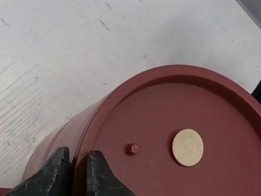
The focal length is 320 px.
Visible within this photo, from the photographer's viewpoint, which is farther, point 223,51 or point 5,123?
point 223,51

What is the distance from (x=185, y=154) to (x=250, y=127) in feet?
0.17

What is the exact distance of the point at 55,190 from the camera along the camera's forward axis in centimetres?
9.3

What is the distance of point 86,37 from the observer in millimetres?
321

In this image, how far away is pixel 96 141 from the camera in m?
0.16

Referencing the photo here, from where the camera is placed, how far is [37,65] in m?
0.29

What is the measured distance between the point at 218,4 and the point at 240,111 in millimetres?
270

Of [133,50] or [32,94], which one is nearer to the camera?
[32,94]

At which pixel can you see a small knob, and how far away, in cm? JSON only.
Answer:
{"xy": [134, 149], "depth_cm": 16.2}

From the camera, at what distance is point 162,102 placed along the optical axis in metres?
0.18

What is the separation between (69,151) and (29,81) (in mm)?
154

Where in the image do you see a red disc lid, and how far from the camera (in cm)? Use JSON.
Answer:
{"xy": [193, 126], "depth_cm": 18.5}

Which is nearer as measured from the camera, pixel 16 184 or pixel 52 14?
pixel 16 184

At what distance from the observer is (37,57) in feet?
0.95

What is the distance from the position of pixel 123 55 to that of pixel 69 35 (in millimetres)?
61

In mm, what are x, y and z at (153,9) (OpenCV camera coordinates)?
(25, -102, 376)

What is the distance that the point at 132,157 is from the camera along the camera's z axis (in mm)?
164

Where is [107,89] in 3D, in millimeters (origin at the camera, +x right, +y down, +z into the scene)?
(-23, -8, 316)

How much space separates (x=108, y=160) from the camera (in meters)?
0.16
